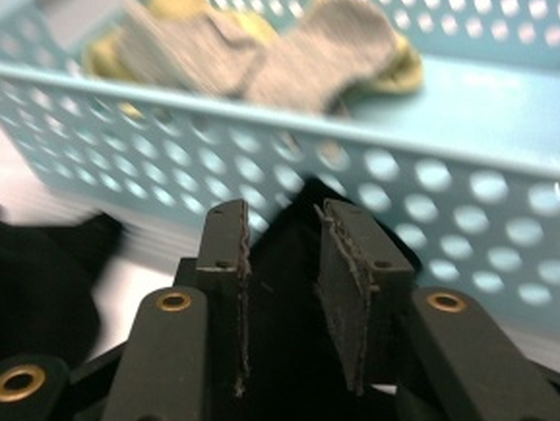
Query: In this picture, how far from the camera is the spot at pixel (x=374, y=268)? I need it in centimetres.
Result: The spot at pixel (x=374, y=268) sits about 7.6 centimetres away.
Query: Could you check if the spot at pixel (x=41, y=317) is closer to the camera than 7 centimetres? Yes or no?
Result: No
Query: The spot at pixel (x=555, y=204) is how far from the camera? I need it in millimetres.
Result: That's 121 millimetres.
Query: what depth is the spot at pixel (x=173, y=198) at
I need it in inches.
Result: It's 7.3 inches away.
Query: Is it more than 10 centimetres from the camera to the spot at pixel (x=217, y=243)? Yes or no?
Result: No
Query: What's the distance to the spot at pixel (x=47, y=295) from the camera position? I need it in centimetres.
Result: 17.1 centimetres, roughly.
